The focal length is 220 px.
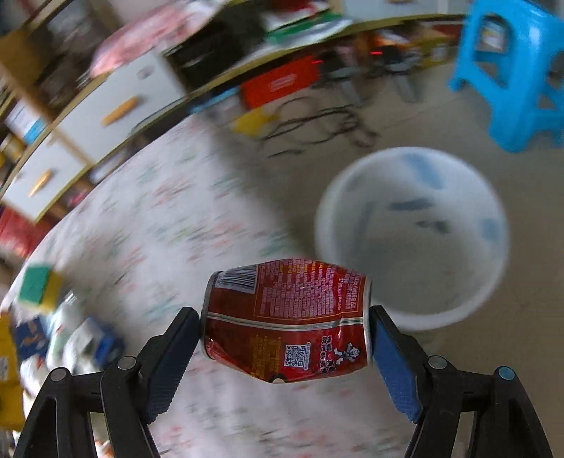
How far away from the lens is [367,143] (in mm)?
571

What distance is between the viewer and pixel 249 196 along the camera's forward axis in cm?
23.2

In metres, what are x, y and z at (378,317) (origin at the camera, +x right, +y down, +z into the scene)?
(0.041, 0.034, 0.093)

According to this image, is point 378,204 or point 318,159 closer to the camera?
point 378,204

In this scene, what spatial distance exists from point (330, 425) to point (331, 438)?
1.2 cm

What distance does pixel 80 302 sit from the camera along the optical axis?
0.779 feet

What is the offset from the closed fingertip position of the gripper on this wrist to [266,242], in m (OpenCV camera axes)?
(-0.014, -0.030, 0.076)

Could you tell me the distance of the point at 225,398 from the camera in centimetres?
15.7

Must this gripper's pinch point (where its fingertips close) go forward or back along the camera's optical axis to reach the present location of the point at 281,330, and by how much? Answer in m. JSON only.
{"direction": "back", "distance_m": 0.033}

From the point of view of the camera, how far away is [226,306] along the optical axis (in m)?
0.10

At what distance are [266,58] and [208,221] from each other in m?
0.57

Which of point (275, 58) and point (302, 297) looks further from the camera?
point (275, 58)

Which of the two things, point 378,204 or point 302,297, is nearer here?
point 302,297

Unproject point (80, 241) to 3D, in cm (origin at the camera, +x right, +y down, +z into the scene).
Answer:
(-31.2, 0.9, 28.2)

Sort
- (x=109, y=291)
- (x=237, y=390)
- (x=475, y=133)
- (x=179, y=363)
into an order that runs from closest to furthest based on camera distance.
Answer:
(x=179, y=363)
(x=237, y=390)
(x=109, y=291)
(x=475, y=133)

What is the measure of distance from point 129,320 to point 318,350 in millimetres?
215

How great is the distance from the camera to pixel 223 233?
0.721ft

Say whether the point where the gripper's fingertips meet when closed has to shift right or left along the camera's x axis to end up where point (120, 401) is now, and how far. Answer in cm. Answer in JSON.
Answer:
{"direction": "left", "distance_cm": 4.8}

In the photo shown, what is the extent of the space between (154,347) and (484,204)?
282 mm

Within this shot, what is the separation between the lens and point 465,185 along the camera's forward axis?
0.653 feet

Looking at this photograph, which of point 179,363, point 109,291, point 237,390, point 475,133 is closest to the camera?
point 179,363

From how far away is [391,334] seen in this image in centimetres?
8.2

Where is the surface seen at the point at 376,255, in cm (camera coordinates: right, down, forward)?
(12.0, 2.5, 28.8)

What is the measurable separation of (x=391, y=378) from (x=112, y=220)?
346 mm

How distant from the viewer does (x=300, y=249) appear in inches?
8.15

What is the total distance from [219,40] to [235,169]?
0.57 meters

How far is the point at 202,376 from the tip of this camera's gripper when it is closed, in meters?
0.11
